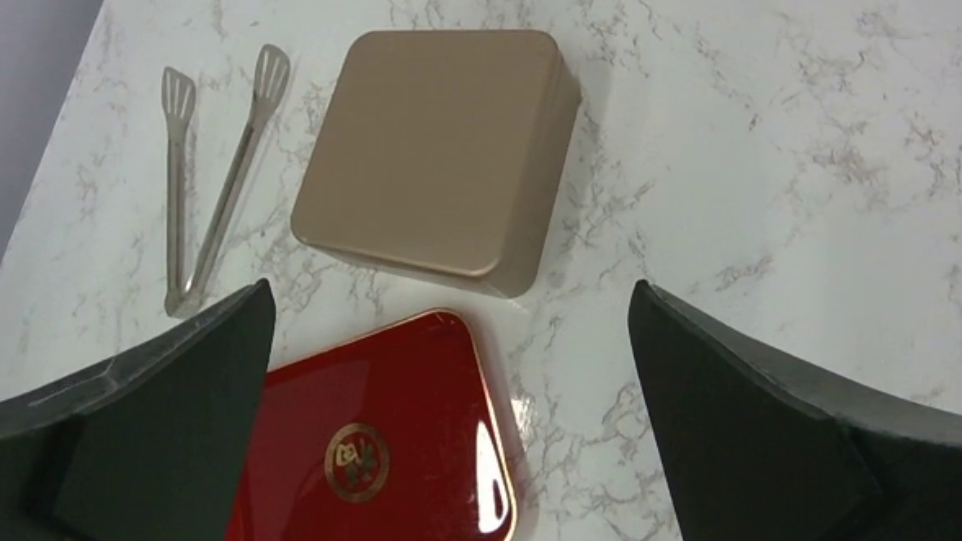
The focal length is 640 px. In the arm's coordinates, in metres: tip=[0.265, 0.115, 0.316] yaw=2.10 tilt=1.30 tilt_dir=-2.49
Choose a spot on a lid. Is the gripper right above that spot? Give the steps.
Lid: at (378, 479)
Going straight down, the gripper lands at: (648, 413)
Gap right in the picture ≈ -0.194 m
Gap up in the picture ≈ -0.037 m
Picture right, in the arm's axes = (cos(yaw), sin(yaw)) = (cos(2.10), sin(2.10)) = (-0.505, 0.863)
Picture up, in the arm's axes = (-sin(yaw), cos(yaw)) = (-0.863, -0.505)
Move = gap right * picture right + gap up * picture up = -0.194 * (-0.505, 0.863) + (-0.037) * (-0.863, -0.505) = (0.130, -0.149) m
Target = tip + move = (0.265, 0.115) + (0.130, -0.149) = (0.395, -0.034) m
Length of the move = sqrt(0.130^2 + (-0.149)^2) = 0.198 m
Lined up (within 0.02 m)? 0.198 >= 0.02, so no
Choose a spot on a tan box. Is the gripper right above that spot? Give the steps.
Tan box: at (432, 180)
Going straight down, the gripper lands at: (648, 413)
Gap right in the picture ≈ -0.117 m
Gap up in the picture ≈ 0.154 m
Picture right, in the arm's axes = (cos(yaw), sin(yaw)) = (cos(2.10), sin(2.10)) = (-0.505, 0.863)
Picture up, in the arm's axes = (-sin(yaw), cos(yaw)) = (-0.863, -0.505)
Move = gap right * picture right + gap up * picture up = -0.117 * (-0.505, 0.863) + 0.154 * (-0.863, -0.505) = (-0.074, -0.179) m
Target = tip + move = (0.265, 0.115) + (-0.074, -0.179) = (0.191, -0.064) m
Length of the move = sqrt((-0.074)^2 + (-0.179)^2) = 0.194 m
Lined up (within 0.02 m)? 0.194 >= 0.02, so no
